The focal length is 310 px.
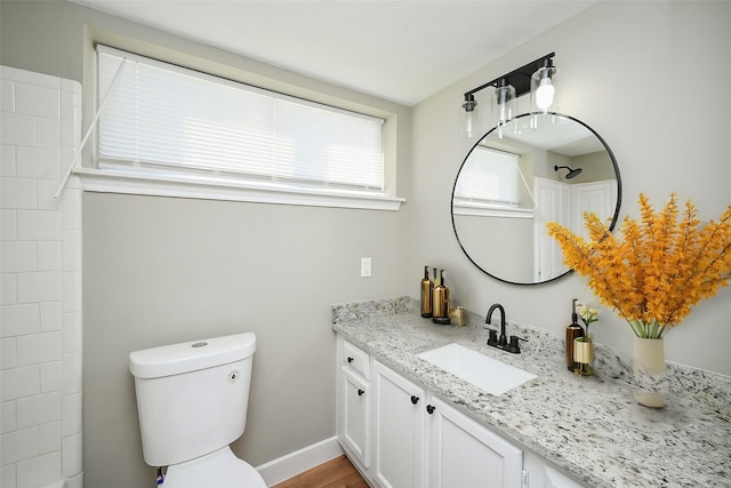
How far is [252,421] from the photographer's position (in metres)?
1.67

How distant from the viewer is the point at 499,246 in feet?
5.32

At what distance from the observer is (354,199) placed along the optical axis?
193cm

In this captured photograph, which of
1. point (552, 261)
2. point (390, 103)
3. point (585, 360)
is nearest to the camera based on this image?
point (585, 360)

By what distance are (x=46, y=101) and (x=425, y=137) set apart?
188 centimetres

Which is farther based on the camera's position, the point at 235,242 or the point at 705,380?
the point at 235,242

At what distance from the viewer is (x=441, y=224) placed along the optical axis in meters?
1.96

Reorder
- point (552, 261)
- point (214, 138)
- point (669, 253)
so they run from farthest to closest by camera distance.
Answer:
point (214, 138) > point (552, 261) > point (669, 253)

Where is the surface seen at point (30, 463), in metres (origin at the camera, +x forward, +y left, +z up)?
(1.18, 1.29, -0.84)

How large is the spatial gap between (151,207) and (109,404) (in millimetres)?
880

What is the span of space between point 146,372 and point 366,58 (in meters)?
1.77

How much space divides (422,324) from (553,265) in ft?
2.63

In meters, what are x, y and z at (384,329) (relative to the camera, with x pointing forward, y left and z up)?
(1.76, -0.11, -0.49)

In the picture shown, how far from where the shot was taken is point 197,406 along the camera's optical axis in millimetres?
1309

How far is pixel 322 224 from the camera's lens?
1864 mm

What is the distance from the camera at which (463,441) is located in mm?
1064

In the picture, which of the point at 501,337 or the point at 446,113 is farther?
the point at 446,113

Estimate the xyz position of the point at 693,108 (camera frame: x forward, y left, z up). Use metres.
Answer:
(1.01, -1.08, 0.45)

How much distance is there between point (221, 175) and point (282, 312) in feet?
2.73

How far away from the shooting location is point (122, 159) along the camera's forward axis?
145cm

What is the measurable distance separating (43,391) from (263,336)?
33.5 inches

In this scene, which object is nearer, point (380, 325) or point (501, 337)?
point (501, 337)

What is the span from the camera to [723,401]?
3.08ft
